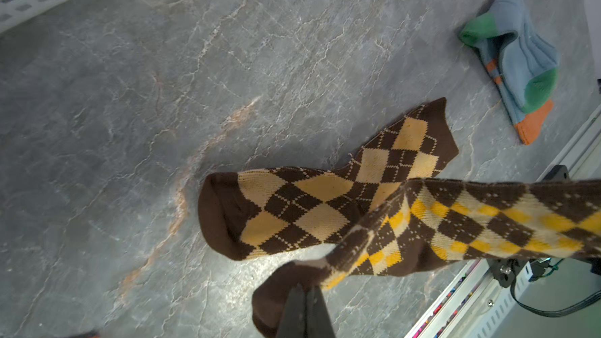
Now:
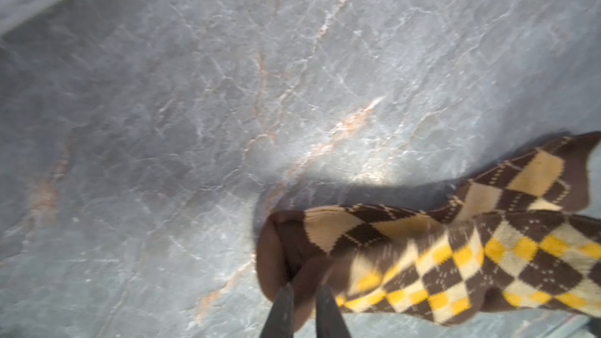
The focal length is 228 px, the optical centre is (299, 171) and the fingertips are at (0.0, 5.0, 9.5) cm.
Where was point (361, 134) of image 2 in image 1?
[248, 124]
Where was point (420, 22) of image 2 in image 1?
[278, 43]
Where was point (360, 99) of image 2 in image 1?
[242, 99]
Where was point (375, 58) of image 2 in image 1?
[248, 69]
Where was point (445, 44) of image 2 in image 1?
[300, 57]
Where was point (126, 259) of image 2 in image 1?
[48, 246]
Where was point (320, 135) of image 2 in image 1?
[214, 127]
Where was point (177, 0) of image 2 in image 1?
[85, 37]
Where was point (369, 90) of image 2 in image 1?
[248, 92]
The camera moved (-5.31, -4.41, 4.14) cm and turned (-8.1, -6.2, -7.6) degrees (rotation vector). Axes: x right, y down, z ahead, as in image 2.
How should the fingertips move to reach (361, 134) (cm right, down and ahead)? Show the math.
Same point in image 1: (248, 124)
Lens distortion: small
Without the rotation = (248, 124) rotated by (8.1, 6.2, 7.6) degrees = (281, 85)
Disparity in x = 281 - 361 = -80 px
Pixels from centre = 281 - 299 = -18 px
Depth = (focal length × move right - pixels from centre × move ahead) / disparity = (228 × (-5.31) - (-18) × 4.14) / (-80) = (-1210.68 - (-74.52)) / (-80) = -1136.16 / (-80) = 14.2 cm
Right of the camera = (x - centre x) × depth / focal length = (361 - 299) × 14.2 / 228 = 3.9 cm
Down from the camera = (y - centre y) × depth / focal length = (134 - 171) × 14.2 / 228 = -2.3 cm
Offset = (right, down, depth) - fingertips = (3.9, -2.3, 14.2) - (0.0, 5.0, 9.5) = (3.9, -7.3, 4.7) cm
Is that point where the fingertips would close? no
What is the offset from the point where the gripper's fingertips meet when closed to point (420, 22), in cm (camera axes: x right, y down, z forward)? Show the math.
Same point in image 1: (278, 43)
Lens distortion: small
Without the rotation = (278, 43) rotated by (8.1, 6.2, 7.6) degrees = (323, -3)
Disparity in x = 323 - 420 = -97 px
Pixels from centre = 323 - 299 = 24 px
Depth = (focal length × move right - pixels from centre × move ahead) / disparity = (228 × (-5.31) - 24 × 4.14) / (-97) = (-1210.68 - 99.36) / (-97) = -1310.04 / (-97) = 13.5 cm
Right of the camera ≈ 7.2 cm
Down from the camera ≈ -8.3 cm
Offset = (right, down, depth) - fingertips = (7.2, -8.3, 13.5) - (0.0, 5.0, 9.5) = (7.2, -13.3, 4.0) cm
Is that point where the fingertips would close? no
